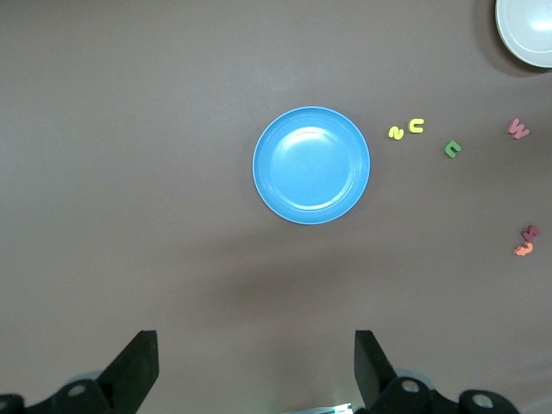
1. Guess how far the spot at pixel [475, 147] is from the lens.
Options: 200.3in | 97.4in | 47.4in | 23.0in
23.0in
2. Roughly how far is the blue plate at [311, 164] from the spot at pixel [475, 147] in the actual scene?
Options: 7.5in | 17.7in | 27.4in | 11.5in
11.5in
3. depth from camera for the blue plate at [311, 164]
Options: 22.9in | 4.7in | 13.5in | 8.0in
22.9in
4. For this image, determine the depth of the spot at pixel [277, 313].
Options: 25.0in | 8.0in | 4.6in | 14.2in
25.0in
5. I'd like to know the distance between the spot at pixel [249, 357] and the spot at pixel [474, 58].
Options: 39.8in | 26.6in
26.6in
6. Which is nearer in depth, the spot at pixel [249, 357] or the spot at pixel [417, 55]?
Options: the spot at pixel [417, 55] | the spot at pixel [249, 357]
the spot at pixel [417, 55]
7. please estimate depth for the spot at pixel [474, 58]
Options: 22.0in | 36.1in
22.0in
